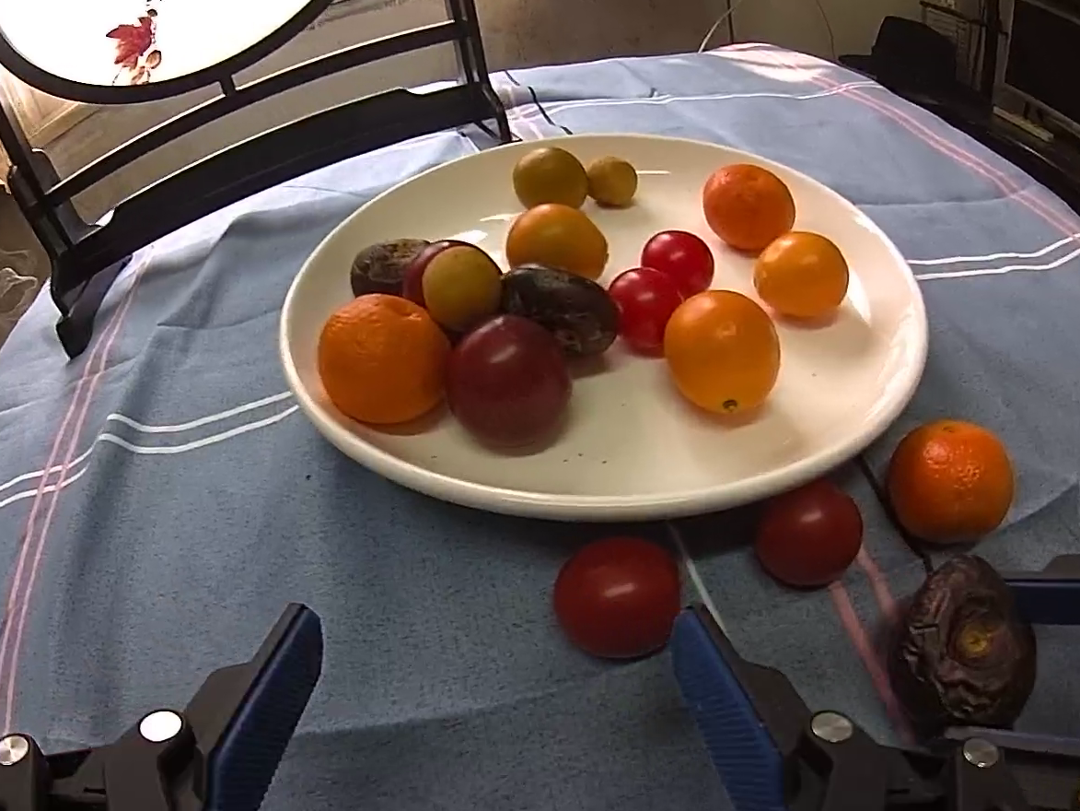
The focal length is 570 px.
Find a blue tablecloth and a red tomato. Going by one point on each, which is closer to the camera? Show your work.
Blue tablecloth: at (135, 507), depth ≈ 19.9 cm
Red tomato: at (617, 595), depth ≈ 12.8 cm
Depths: 12.8 < 19.9
Closer to the camera: red tomato
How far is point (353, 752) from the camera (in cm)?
13.1
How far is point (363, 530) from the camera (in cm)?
17.6
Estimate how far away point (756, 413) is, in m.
0.17
